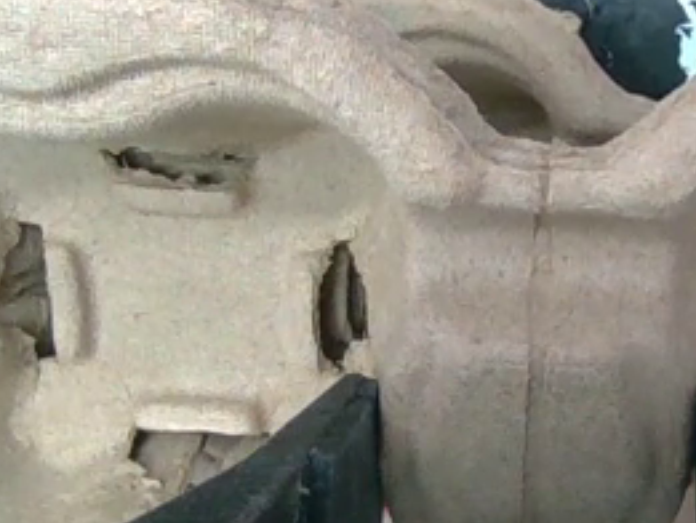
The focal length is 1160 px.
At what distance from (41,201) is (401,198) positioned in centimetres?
6.9

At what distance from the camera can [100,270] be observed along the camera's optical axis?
183 millimetres

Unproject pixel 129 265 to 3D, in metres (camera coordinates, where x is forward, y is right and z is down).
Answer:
(0.182, -0.031, 0.001)

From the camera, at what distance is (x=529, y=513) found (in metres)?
0.138

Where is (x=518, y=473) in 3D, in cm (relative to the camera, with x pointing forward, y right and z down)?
(13.6, 2.0, 2.5)

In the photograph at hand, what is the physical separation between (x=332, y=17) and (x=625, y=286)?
0.140ft

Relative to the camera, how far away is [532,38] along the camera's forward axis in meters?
0.183

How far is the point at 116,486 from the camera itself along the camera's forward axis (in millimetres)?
186

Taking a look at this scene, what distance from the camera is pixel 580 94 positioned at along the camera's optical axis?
18.0 centimetres

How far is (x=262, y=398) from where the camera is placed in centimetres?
18.2

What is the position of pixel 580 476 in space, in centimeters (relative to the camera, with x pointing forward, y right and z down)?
(13.4, 2.7, 2.5)

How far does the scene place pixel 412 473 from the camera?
14.0 centimetres

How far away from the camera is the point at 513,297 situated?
0.422 ft

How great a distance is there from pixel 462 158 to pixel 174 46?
0.101 feet

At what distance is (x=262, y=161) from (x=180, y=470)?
0.051m

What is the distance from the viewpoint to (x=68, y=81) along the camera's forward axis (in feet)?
0.418
